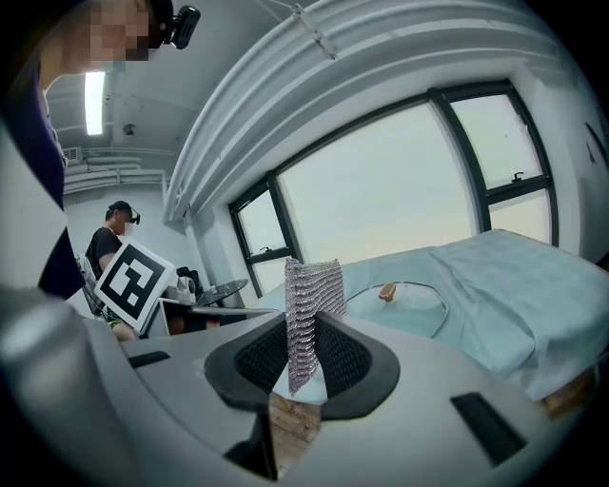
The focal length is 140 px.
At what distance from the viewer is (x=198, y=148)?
101.2cm

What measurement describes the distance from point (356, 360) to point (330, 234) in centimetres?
132.7

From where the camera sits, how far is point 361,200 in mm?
1140

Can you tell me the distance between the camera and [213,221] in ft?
6.123

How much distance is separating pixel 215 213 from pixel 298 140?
1496 mm

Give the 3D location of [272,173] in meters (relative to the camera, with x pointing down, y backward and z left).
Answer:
(-0.755, -1.475, 0.339)

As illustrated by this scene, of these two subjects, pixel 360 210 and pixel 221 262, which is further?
pixel 221 262

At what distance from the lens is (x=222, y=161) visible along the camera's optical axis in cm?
130.2

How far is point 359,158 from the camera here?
106.6 centimetres

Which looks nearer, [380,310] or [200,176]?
[380,310]

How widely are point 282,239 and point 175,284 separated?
155.9cm

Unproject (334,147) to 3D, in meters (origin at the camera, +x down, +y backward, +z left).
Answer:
(-0.856, -1.151, -0.281)

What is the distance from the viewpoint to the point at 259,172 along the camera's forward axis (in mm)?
1433

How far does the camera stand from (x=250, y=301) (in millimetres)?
1995

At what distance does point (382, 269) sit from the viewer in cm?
64.4

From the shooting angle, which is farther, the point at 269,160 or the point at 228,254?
the point at 228,254

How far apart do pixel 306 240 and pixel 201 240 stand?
1947 mm
